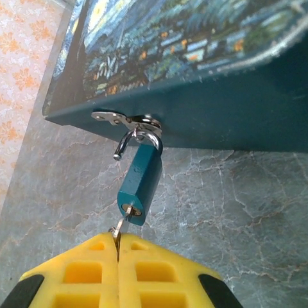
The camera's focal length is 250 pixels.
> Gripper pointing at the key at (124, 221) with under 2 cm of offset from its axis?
yes
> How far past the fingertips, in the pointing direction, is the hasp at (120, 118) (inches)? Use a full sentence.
Along where the gripper points, the separation between its tips and the hasp at (120, 118) is 1.8 in.
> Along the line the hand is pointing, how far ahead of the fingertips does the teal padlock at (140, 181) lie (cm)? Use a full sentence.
The forward distance from the fingertips along the approach axis to the teal padlock at (140, 181) is 1.1 cm.
